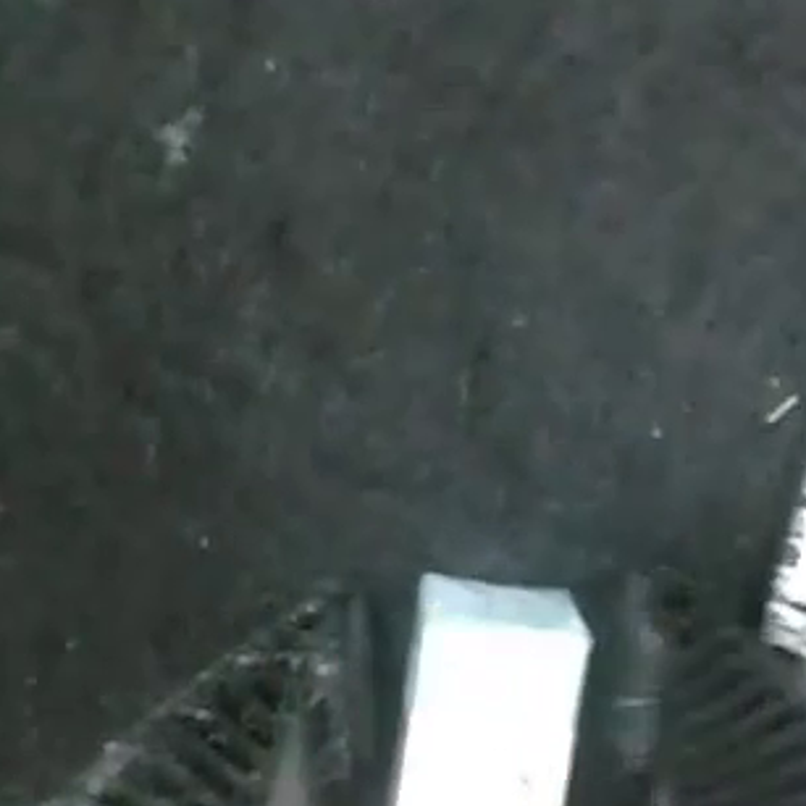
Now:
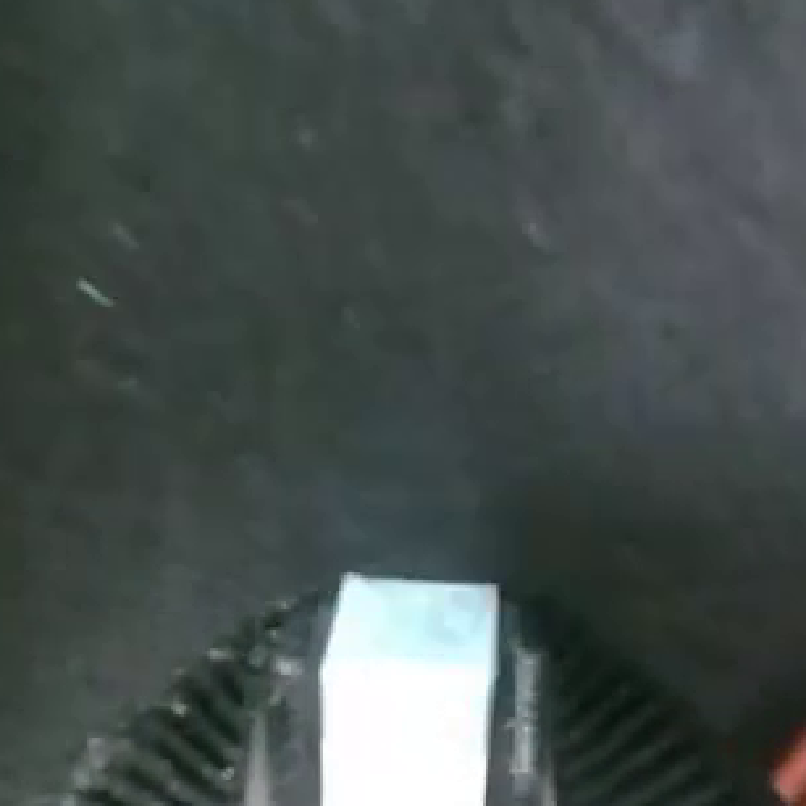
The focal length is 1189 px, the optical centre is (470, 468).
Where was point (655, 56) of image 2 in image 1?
[251, 313]
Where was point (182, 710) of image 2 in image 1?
on the gripper
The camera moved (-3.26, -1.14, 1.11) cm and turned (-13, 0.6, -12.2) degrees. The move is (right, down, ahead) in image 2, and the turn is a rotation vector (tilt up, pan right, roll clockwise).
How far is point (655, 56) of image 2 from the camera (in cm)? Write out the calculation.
Match in image 1: (251, 313)
Lens distortion: small
Without the rotation = (251, 313) rotated by (13, -0.6, 12.2) degrees = (294, -22)
Parallax in x = 294 - 655 = -361 px
Pixels from centre = 294 - 470 = -176 px
Depth = (focal length * move right - pixels from centre * move ahead) / parallax = (1189 * (-3.26) - (-176) * 1.11) / (-361) = (-3876.14 - (-195.36)) / (-361) = -3680.78 / (-361) = 10.2 cm
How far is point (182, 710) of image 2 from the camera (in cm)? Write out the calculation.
Match in image 1: it moves with the camera, so can't triangulate
Estimated depth: about 10.9 cm
